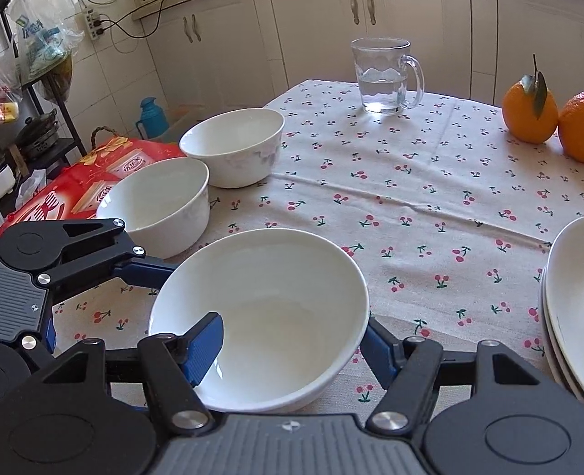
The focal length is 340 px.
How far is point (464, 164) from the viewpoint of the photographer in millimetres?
323

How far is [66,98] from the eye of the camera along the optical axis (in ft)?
3.37

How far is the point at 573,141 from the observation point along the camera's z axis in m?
0.29

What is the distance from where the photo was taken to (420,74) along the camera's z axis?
363mm

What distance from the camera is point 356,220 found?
0.28m

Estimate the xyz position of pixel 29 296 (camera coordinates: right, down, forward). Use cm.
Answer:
(-12.5, 2.7, 12.4)

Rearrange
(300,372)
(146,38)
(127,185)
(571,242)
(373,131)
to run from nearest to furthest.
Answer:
(300,372) < (571,242) < (127,185) < (373,131) < (146,38)

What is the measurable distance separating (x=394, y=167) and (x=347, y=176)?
0.164ft

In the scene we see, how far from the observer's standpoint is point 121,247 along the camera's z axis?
0.590 feet

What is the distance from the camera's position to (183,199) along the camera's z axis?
312 mm

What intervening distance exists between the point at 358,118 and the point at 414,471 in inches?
17.46

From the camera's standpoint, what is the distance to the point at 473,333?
18.9 cm

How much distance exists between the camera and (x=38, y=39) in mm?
756

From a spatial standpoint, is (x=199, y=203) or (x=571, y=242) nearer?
(x=571, y=242)

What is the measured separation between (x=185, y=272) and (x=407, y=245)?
0.17 meters

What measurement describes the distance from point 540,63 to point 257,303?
3.737 ft

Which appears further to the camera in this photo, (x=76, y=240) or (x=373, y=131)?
(x=373, y=131)

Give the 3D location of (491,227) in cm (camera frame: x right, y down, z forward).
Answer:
(16.6, -0.9, 24.8)

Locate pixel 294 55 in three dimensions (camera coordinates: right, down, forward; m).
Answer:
(0.010, -0.732, 1.229)

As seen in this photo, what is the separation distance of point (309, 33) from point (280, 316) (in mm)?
1255

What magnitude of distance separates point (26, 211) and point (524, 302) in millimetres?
718

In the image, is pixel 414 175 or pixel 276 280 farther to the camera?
pixel 414 175

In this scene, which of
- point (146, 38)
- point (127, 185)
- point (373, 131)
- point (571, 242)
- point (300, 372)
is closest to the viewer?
point (300, 372)
